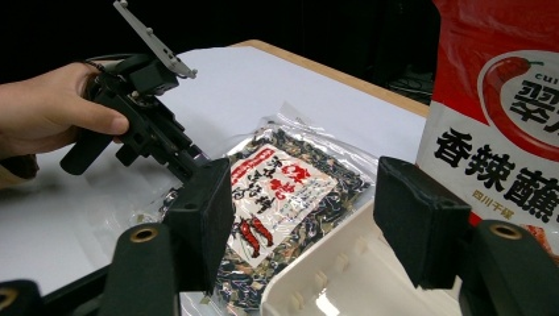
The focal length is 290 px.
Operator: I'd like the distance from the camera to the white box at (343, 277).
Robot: The depth is 23.3 cm.
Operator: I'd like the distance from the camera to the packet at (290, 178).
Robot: The depth is 30.6 cm.
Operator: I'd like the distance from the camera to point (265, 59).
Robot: The depth is 59.9 cm.
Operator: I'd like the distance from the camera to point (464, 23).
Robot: The depth is 18.0 cm.
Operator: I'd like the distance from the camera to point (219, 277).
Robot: The depth is 22.6 cm.
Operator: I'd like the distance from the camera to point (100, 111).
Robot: The depth is 25.1 cm.
